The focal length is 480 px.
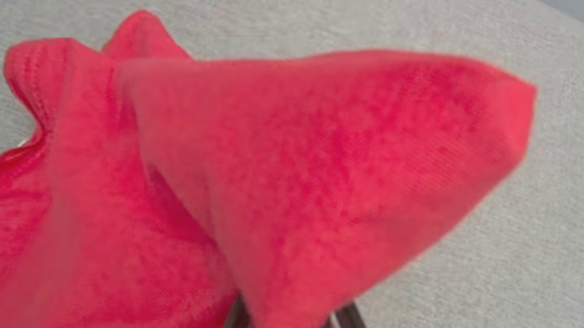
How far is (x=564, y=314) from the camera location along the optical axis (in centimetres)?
25.9

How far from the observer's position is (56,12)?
26.2cm

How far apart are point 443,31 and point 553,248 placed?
0.151m

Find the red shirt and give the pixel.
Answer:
(90, 252)

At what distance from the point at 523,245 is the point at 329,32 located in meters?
0.166

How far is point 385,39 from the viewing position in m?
0.308

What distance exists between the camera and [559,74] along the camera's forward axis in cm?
33.9

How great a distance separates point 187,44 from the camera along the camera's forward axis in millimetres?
272

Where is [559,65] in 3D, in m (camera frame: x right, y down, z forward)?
(0.182, -0.066, 0.344)

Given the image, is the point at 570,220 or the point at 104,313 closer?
the point at 104,313

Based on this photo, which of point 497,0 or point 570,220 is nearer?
point 570,220

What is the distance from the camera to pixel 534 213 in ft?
0.919

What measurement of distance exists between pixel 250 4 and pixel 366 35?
0.072 m

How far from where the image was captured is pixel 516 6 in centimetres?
37.0

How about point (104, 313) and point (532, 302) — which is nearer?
point (104, 313)

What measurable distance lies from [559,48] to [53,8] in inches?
12.83

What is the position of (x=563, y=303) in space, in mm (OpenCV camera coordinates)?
(150, 77, 262)

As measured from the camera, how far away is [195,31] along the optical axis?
0.910 feet
